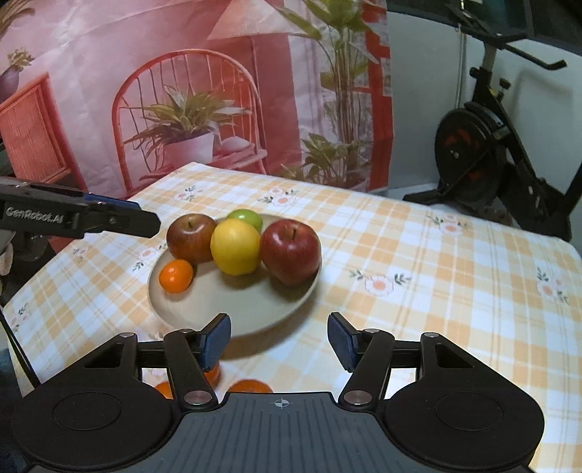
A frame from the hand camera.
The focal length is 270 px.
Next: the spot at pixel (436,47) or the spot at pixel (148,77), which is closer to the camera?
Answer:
spot at pixel (148,77)
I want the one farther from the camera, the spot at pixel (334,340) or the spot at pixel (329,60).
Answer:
spot at pixel (329,60)
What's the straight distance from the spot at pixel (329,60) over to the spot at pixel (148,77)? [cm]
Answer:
51.5
